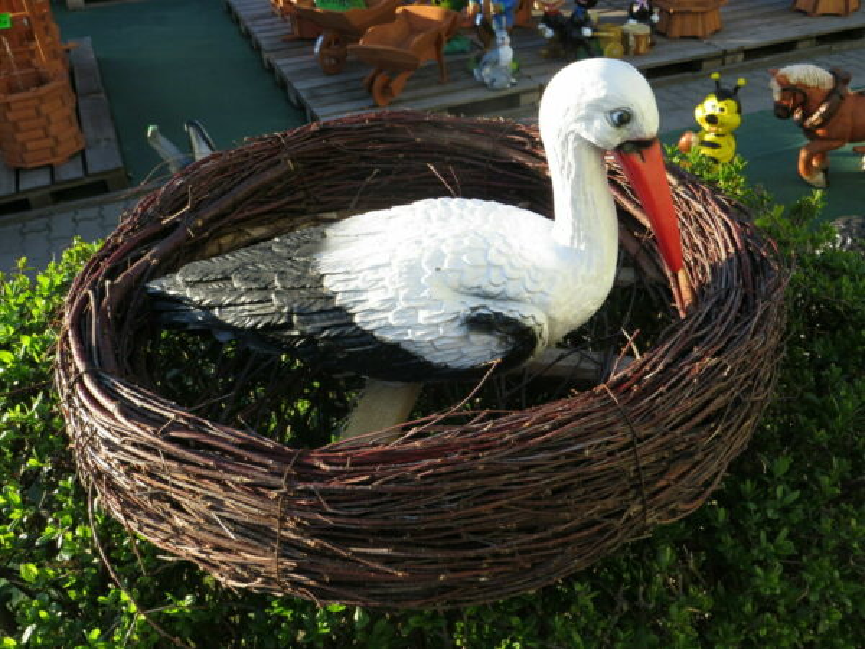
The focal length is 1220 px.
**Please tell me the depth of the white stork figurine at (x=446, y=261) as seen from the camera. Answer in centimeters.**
156.6

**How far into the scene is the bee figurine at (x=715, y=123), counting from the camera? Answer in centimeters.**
291.4

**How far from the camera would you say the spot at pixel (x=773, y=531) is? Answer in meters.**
1.573

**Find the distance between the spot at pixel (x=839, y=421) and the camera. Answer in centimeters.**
163.9

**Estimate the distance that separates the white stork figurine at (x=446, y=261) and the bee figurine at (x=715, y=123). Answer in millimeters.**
1552

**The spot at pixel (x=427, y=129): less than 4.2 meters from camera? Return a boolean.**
true

